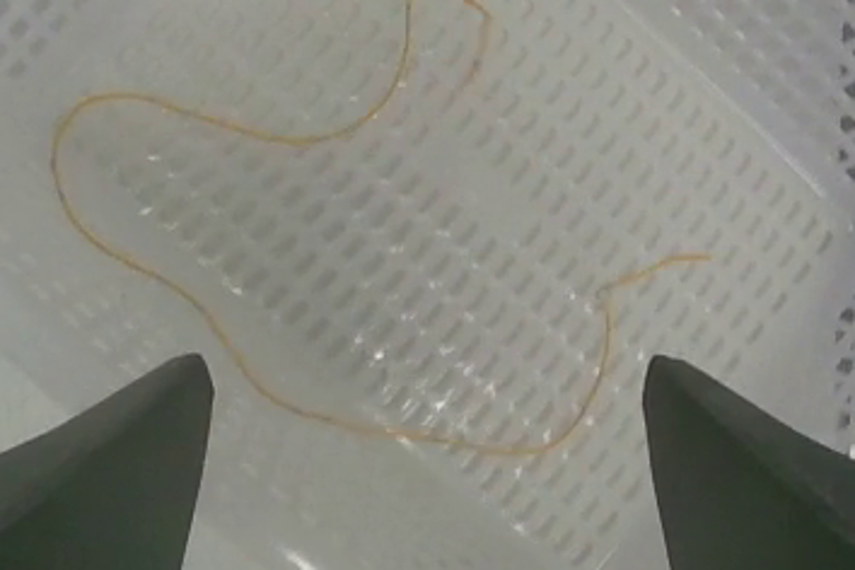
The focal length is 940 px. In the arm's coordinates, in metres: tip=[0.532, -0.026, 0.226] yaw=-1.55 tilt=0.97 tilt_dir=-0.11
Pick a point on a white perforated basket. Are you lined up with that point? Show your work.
White perforated basket: at (759, 64)
Going straight down, the gripper lands at: (329, 352)
Error right in the image ≈ 0.181 m
Error up in the image ≈ 0.120 m
Image right, in the arm's axes = (cos(yaw), sin(yaw)) = (cos(-1.55), sin(-1.55)) = (0.021, -1.000)
Image up, in the arm's axes = (-sin(yaw), cos(yaw)) = (1.000, 0.021)
Move = error right × image right + error up × image up = 0.181 × (0.021, -1.000) + 0.120 × (1.000, 0.021) = (0.124, -0.178) m
New position = tip + move = (0.532, -0.026) + (0.124, -0.178) = (0.656, -0.204) m
Distance to move = √(0.124² + (-0.178)²) = 0.217 m
Lined up (within 0.02 m)? 0.217 ≥ 0.02, so no
